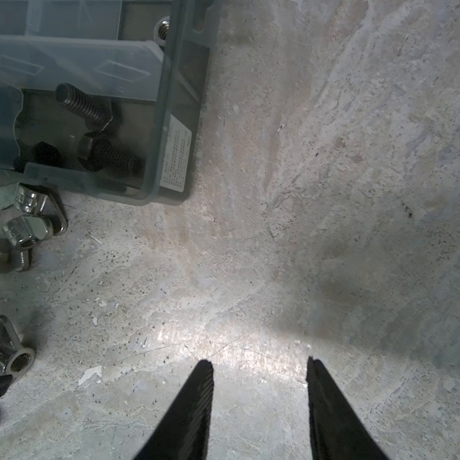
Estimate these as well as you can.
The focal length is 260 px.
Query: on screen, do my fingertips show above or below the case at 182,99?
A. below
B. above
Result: A
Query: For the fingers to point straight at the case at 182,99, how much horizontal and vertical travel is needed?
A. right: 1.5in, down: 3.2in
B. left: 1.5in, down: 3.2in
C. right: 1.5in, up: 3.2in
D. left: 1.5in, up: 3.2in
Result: D
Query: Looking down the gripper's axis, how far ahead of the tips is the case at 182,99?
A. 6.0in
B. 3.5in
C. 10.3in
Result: B
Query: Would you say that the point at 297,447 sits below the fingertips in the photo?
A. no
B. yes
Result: B
